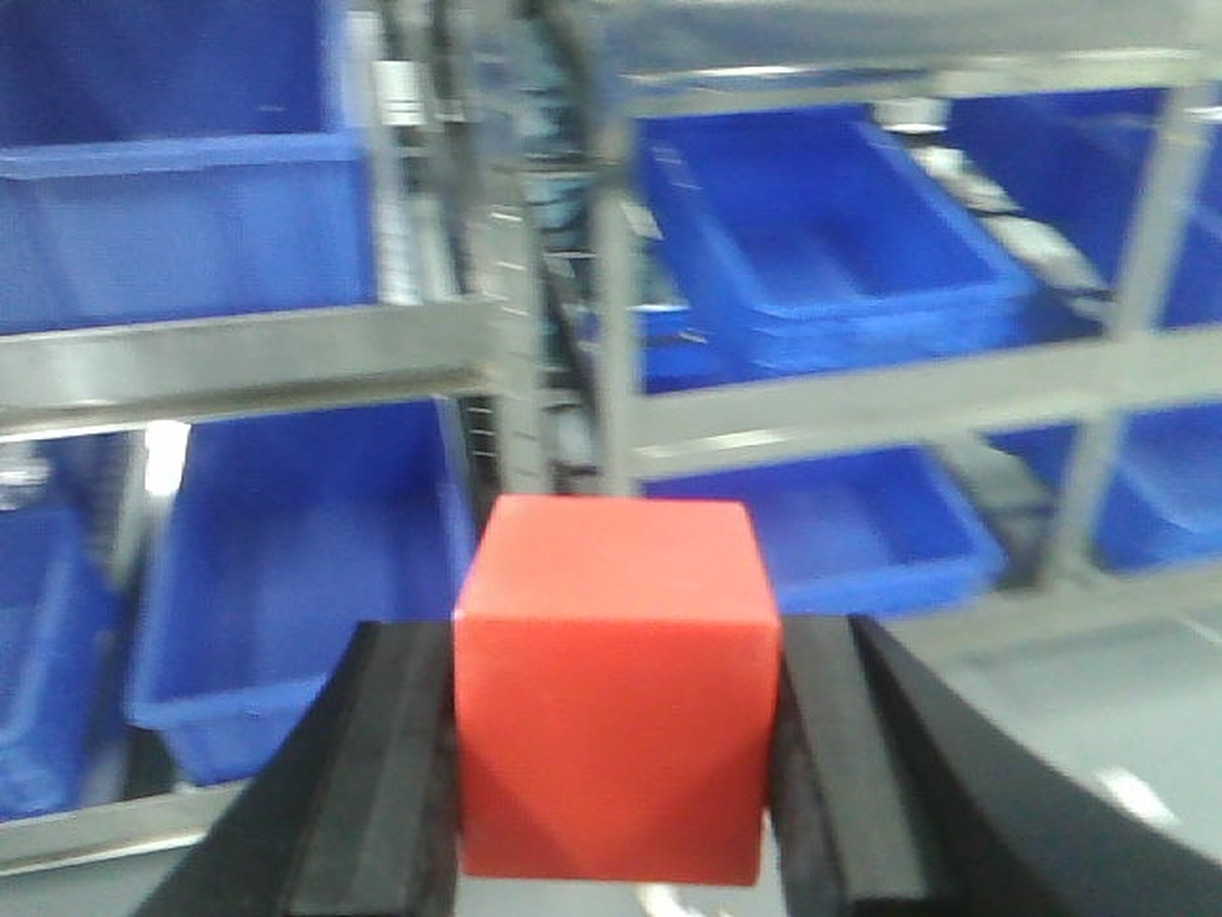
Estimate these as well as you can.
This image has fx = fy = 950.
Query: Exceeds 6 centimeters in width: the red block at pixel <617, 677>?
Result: No
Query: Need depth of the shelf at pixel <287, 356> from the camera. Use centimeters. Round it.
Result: It's about 79 centimeters away.
